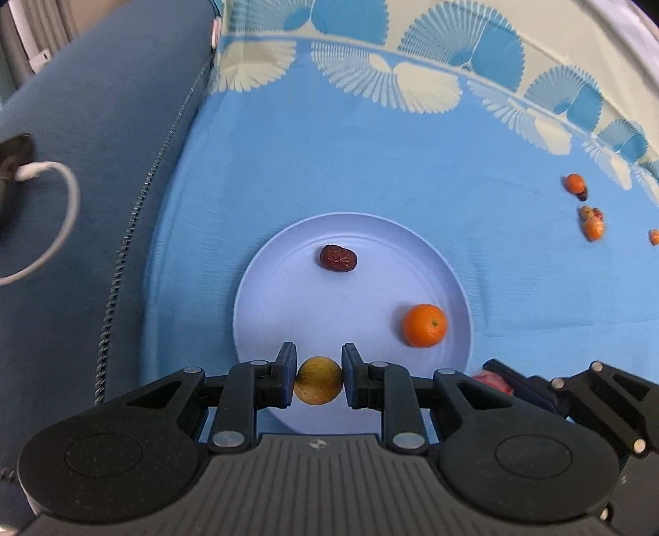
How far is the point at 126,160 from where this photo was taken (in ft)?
0.688

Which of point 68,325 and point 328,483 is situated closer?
point 328,483

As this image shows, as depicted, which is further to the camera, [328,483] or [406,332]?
[406,332]

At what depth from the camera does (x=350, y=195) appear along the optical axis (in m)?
0.320

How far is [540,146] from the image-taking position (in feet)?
1.384

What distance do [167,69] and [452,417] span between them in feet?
1.261

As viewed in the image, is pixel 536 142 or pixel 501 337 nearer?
pixel 501 337

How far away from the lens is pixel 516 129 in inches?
16.84

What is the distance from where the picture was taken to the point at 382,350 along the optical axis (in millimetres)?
246

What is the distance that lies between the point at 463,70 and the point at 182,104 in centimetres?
50.1

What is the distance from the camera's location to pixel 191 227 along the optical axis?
269mm

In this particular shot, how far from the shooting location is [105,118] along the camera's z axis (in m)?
0.179

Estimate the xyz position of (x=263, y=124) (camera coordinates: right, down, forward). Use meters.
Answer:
(-0.073, -0.191, 0.353)

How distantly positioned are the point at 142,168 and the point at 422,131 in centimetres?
35.8

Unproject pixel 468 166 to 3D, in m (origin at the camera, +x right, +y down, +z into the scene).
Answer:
(0.203, -0.147, 0.365)

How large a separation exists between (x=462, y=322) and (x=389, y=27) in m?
0.490

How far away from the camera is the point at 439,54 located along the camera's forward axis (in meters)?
0.425

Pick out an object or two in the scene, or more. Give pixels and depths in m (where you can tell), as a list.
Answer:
- plastic-wrapped red fruit [494, 379]
- fan-patterned backrest [412, 49]: 0.423 m
- blue cushion [82, 164]: 0.158 m
- yellow-brown round fruit [318, 380]: 0.124 m
- dark red date [338, 258]: 0.263 m
- light blue plate [288, 297]: 0.254 m
